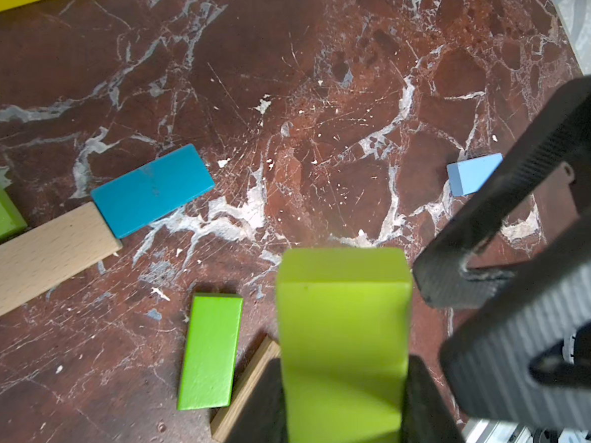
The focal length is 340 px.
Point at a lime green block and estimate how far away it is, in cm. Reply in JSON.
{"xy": [343, 292], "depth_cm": 7.3}
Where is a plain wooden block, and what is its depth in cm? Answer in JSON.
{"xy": [11, 273], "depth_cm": 17.0}
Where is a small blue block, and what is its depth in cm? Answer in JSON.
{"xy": [145, 194], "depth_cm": 19.9}
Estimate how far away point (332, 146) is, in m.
0.273
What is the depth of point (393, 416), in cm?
8.1
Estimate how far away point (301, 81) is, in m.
0.266
